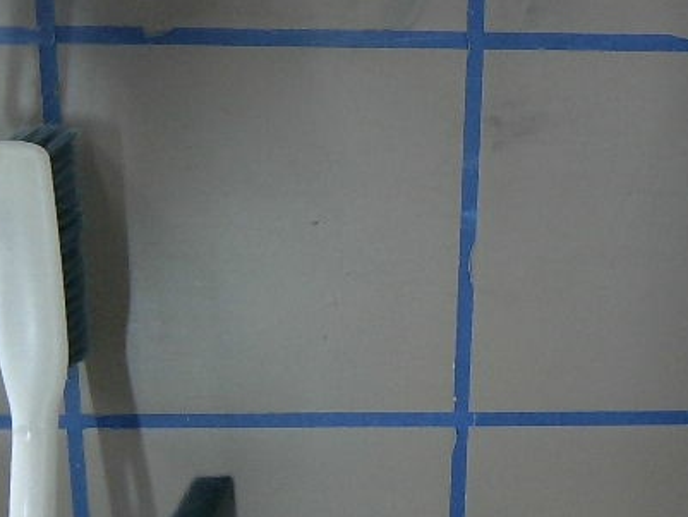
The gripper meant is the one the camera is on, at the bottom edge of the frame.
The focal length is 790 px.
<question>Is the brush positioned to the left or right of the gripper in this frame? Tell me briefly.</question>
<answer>Should be left.</answer>
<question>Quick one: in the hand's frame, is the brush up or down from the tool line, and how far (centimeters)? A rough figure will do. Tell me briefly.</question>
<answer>Looks like 5 centimeters up.</answer>
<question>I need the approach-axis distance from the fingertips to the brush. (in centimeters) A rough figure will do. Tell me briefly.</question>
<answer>The brush: 26 centimeters.</answer>
